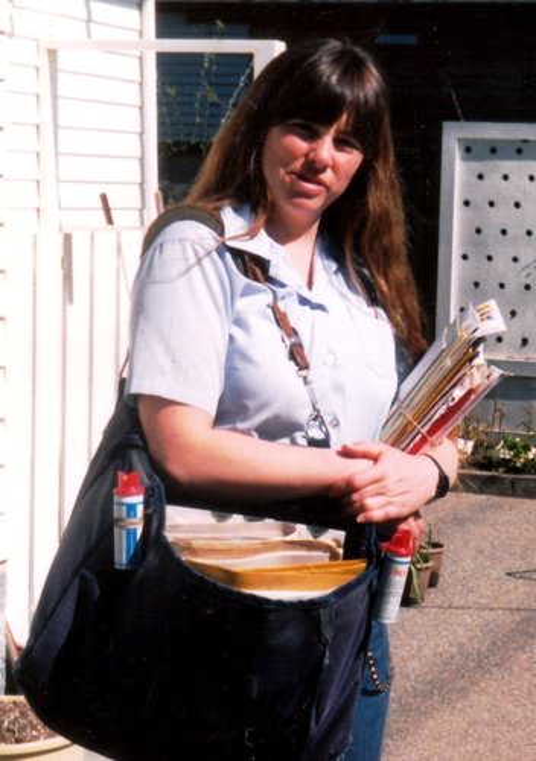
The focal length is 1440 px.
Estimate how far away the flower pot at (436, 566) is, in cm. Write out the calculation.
Edge pixels: (430, 542), (436, 587)
Real span ~ 21.1 cm
Span in the image = sqrt((436 - 430)**2 + (587 - 542)**2) = 45 px
Depth = focal length * real span / span in the image = 1440 * 21.1 / 45 = 675.2 cm
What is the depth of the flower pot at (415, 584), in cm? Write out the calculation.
Edge pixels: (423, 561), (412, 607)
Real span ~ 21.0 cm
Span in the image = sqrt((423 - 412)**2 + (607 - 561)**2) = 47 px
Depth = focal length * real span / span in the image = 1440 * 21.0 / 47 = 643.4 cm
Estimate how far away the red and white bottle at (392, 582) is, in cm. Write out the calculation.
Edge pixels: (402, 527), (387, 625)
Real span ~ 15.3 cm
Span in the image = sqrt((402 - 387)**2 + (625 - 527)**2) = 99 px
Depth = focal length * real span / span in the image = 1440 * 15.3 / 99 = 222.5 cm
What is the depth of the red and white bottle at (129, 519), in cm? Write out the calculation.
Edge pixels: (128, 470), (128, 568)
Real span ~ 13.7 cm
Span in the image = 568 - 470 = 98 px
Depth = focal length * real span / span in the image = 1440 * 13.7 / 98 = 201.3 cm
